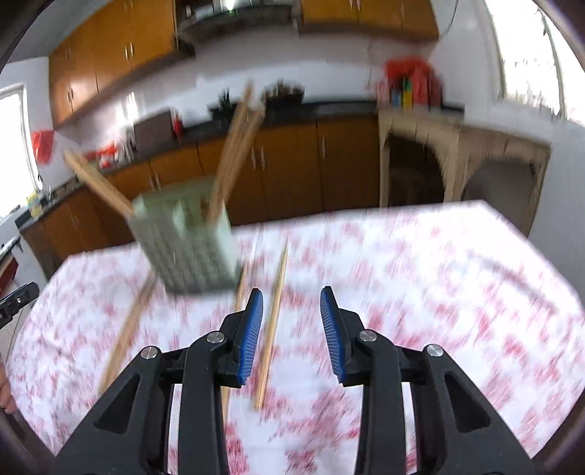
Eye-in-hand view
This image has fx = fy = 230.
### depth from camera for the pale side table seen at (457, 161)
In cm, please. No need to be exact.
58 centimeters.

### Where along the depth axis is the surface at (373, 57), counting from the camera (cm)? No need to be exact.
141 centimeters.

### Range to the surface at (267, 90) (cm)? No need to be exact.
132 centimeters.

### Let me know the depth of the surface at (377, 284). In cm, please. No need to be exact.
29 centimeters.

### Identify the one closer to the camera: the surface at (170, 61) or the surface at (111, 152).
The surface at (170, 61).

### Taking depth into account, what's the distance between the surface at (357, 113) and the surface at (267, 90) (cm)? No need to be exact.
63 centimeters.

